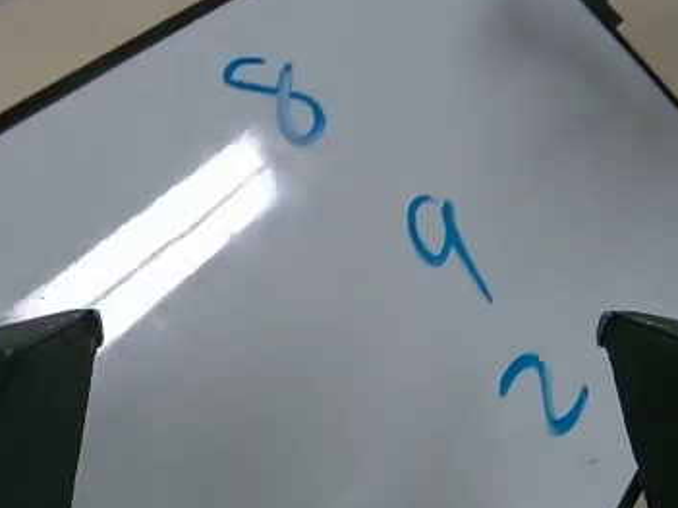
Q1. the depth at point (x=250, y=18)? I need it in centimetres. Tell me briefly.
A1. From the viewpoint of this photo, point (x=250, y=18) is 23.4 centimetres away.

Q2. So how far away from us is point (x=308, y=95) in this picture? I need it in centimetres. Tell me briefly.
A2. Point (x=308, y=95) is at a depth of 23.3 centimetres.

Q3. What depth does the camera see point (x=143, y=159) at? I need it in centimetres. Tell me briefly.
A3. The camera is separated from point (x=143, y=159) by 20.0 centimetres.

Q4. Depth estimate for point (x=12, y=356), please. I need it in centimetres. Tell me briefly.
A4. Measured from the camera, point (x=12, y=356) is 7.4 centimetres away.

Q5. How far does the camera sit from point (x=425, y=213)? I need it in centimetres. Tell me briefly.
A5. Along the camera's viewing axis, point (x=425, y=213) is 23.7 centimetres out.

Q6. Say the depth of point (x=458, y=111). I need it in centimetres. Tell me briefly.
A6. Measured from the camera, point (x=458, y=111) is 26.0 centimetres away.

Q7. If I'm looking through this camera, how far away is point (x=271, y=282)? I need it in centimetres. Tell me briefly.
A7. The estimated depth of point (x=271, y=282) from the camera is 20.3 centimetres.

